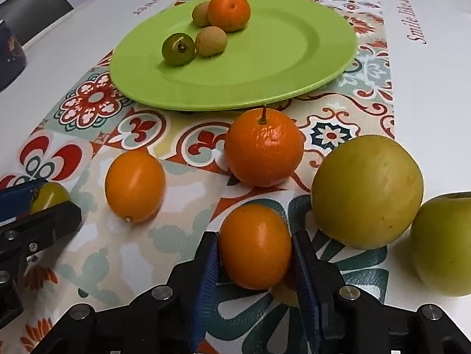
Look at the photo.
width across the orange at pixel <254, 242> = 30 millimetres
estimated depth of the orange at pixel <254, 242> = 105 millimetres
